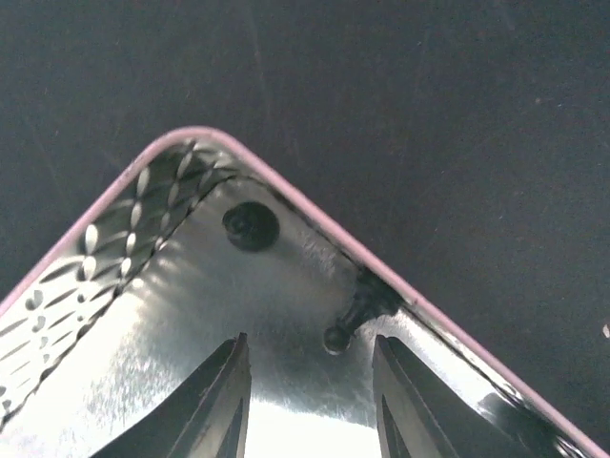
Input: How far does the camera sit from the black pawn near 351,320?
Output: Estimated at 0.117 m.
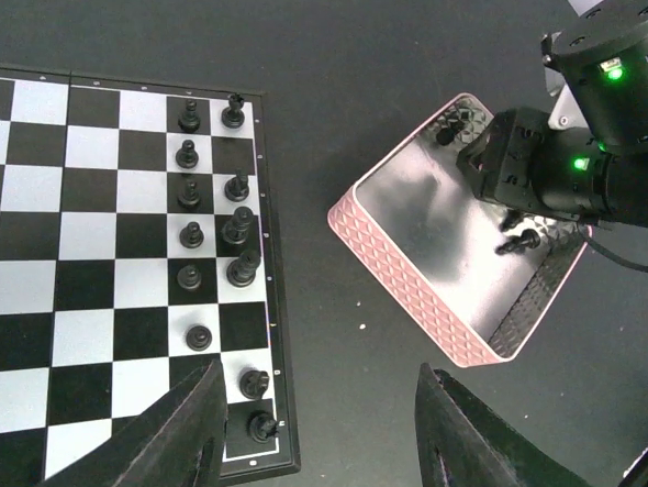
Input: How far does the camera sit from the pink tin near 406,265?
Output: Estimated at 0.309 m.
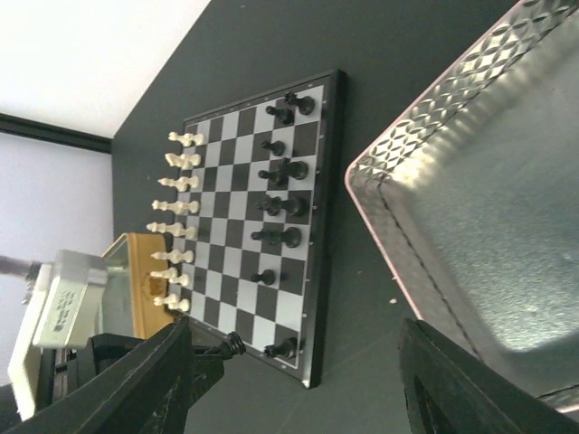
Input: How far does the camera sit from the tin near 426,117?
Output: Estimated at 0.231 m.
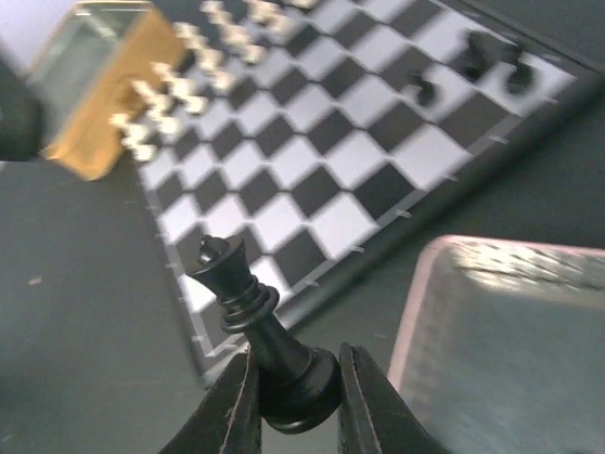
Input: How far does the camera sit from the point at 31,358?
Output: Estimated at 0.361 m.
